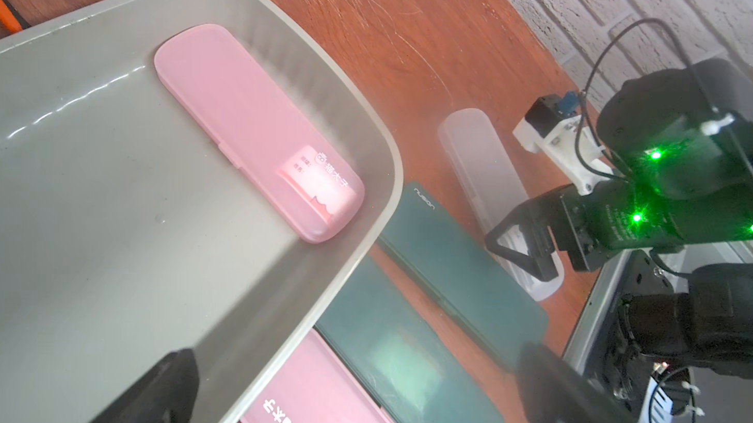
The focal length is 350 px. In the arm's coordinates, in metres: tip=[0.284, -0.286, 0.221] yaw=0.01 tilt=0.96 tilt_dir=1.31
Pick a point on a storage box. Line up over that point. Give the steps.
Storage box: at (61, 193)
Where the gripper would land: (277, 346)
Offset right in the image ≈ -0.155 m
Offset up in the image ≈ 0.093 m
Image right, in the arm's axes = (cos(yaw), sin(yaw)) = (cos(0.01), sin(0.01)) = (1.000, 0.010)
Image up, in the arm's axes = (-sin(yaw), cos(yaw)) = (-0.010, 1.000)
Move = offset right × image right + offset up × image up = -0.155 × (1.000, 0.010) + 0.093 × (-0.010, 1.000) = (-0.156, 0.091) m
New position = tip + move = (0.284, -0.286) + (-0.156, 0.091) = (0.128, -0.195) m
Distance to move = √((-0.156)² + 0.091²) = 0.181 m
Lined up to begin with (within 0.02 m)? 0.181 ≥ 0.02, so no
